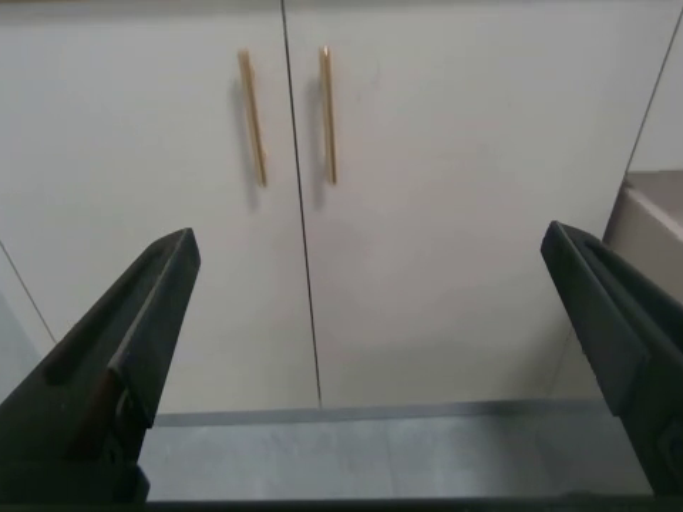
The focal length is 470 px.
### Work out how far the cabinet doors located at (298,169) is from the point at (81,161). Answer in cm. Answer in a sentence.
The point at (81,161) lies at a distance from the cabinet doors located at (298,169) of about 22 centimetres.

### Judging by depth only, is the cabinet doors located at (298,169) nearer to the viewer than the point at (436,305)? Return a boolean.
True

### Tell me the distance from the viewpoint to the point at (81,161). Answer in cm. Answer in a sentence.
The point at (81,161) appears at a camera distance of 48 centimetres.

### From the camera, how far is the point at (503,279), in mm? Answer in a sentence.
Along the camera's viewing axis, the point at (503,279) is 593 millimetres out.

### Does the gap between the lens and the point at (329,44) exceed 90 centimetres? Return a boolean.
False

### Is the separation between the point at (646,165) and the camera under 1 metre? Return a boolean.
True

